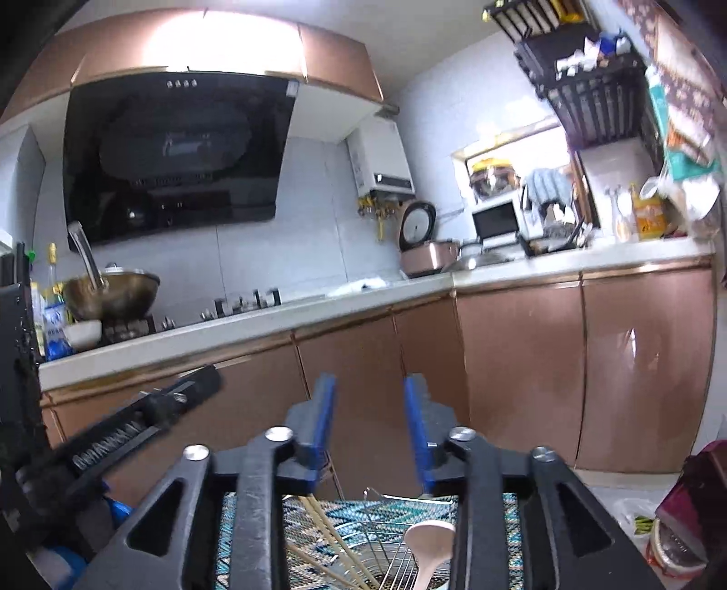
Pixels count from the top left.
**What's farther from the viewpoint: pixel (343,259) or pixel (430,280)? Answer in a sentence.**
Pixel (343,259) sits farther back.

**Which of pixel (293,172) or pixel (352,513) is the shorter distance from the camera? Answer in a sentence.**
Pixel (352,513) is closest.

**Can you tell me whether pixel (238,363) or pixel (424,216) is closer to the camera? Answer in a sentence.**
Pixel (238,363) is closer to the camera.

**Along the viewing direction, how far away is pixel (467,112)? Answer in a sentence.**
It's about 1.25 m away.

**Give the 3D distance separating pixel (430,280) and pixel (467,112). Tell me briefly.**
Just about 1.16 m.

